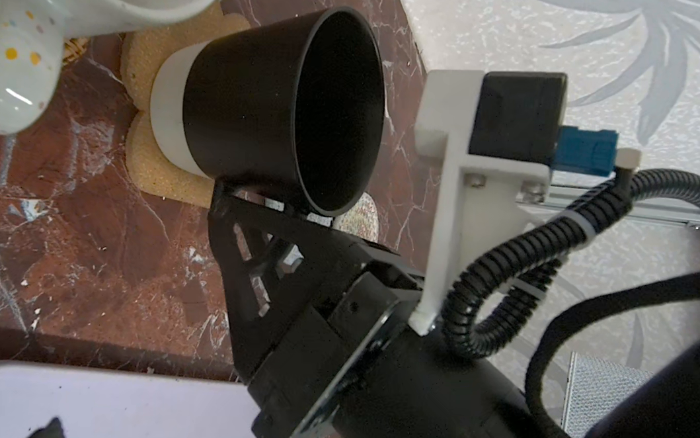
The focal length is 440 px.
For my depth test, please say which of the paw coaster seen at 154,176 and pixel 312,24 is the farther object. Answer in a sentence.
=> From the camera's viewpoint, the farther of the paw coaster seen at 154,176 and pixel 312,24 is the paw coaster seen at 154,176.
Compare the depth of pixel 544,131 and pixel 190,207; which is closer to the camera? Answer in a sentence.
=> Out of pixel 544,131 and pixel 190,207, closest to the camera is pixel 544,131.
Along the viewing direction, how far away is pixel 427,385? Tell me briefly.
=> Along the camera's viewing axis, pixel 427,385 is 154 mm out.
depth of pixel 188,325
Tell me briefly.
=> Along the camera's viewing axis, pixel 188,325 is 285 mm out.
